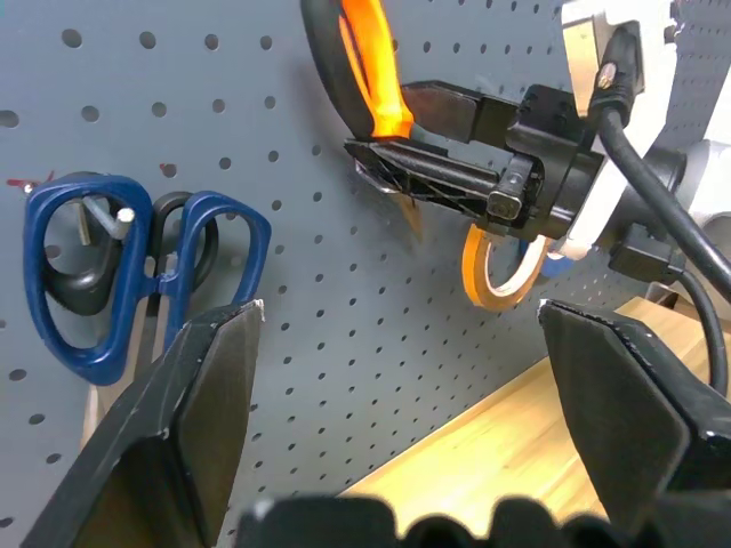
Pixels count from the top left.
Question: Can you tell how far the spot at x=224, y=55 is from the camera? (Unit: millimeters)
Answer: 182 millimeters

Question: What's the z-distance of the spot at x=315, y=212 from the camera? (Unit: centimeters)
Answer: 23.9 centimeters

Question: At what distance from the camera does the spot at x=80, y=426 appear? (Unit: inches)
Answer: 8.1 inches

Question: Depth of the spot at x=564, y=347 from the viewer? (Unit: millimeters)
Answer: 98 millimeters

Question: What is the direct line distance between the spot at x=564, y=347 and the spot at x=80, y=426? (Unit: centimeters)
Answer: 21.4 centimeters

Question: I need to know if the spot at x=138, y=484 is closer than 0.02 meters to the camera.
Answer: no

